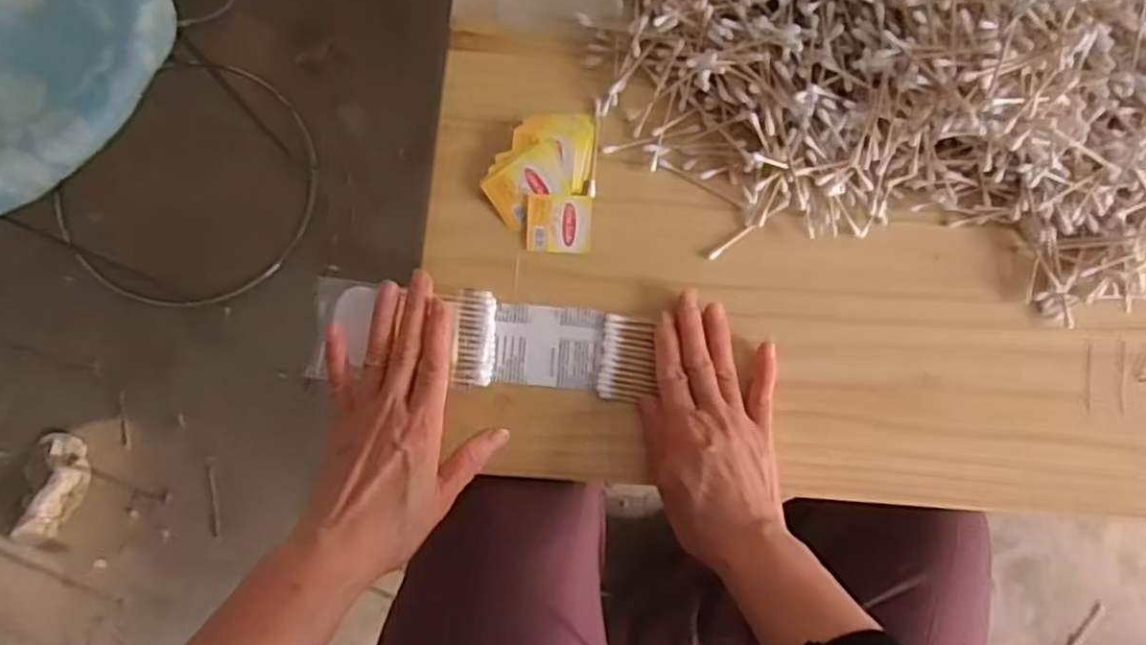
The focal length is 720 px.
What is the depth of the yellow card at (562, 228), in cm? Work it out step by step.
Edge pixels: (524, 224), (591, 224)
Actual span ~ 4.6 cm
Apparent span = 591 - 524 = 67 px
Distance from the camera = focal length * actual span / apparent span = 720 * 4.6 / 67 = 49.4 cm
